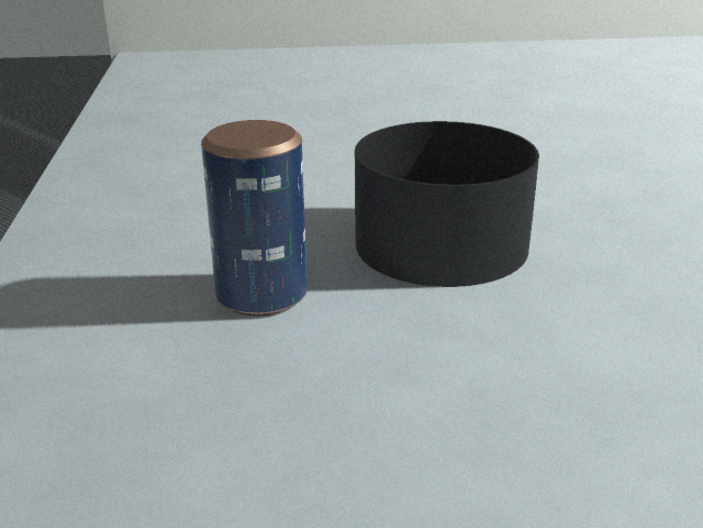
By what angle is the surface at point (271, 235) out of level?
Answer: Approx. 90 deg
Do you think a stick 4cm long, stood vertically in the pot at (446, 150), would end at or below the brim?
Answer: Yes
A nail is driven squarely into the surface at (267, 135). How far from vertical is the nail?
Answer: Approx. 0 deg
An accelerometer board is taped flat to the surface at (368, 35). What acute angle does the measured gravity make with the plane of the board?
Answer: Approx. 0 deg
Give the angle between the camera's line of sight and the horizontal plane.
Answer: Approx. 28 deg
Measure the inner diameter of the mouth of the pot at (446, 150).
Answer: Approx. 14cm
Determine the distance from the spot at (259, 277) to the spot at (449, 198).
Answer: Approx. 14cm
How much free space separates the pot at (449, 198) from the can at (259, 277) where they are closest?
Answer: Approx. 6cm
